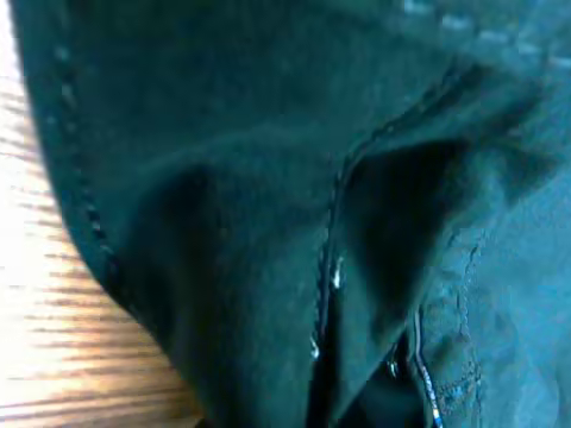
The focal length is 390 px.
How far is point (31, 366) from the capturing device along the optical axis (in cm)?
7.8

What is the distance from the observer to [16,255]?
73mm

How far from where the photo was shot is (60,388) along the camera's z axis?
0.08m

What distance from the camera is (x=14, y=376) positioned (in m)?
0.08
